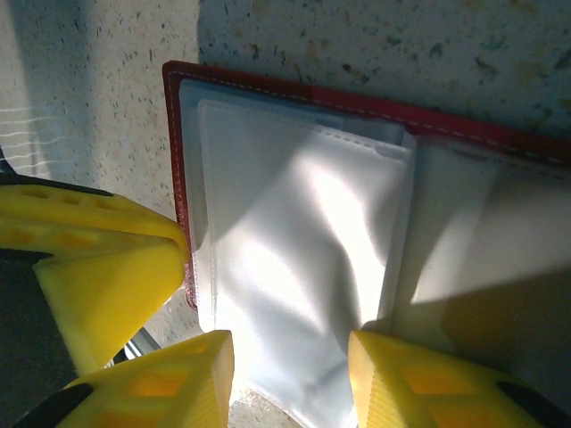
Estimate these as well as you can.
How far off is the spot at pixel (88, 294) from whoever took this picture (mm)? 86
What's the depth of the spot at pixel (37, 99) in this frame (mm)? 264
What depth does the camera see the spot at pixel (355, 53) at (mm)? 73
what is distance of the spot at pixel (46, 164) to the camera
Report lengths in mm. 312
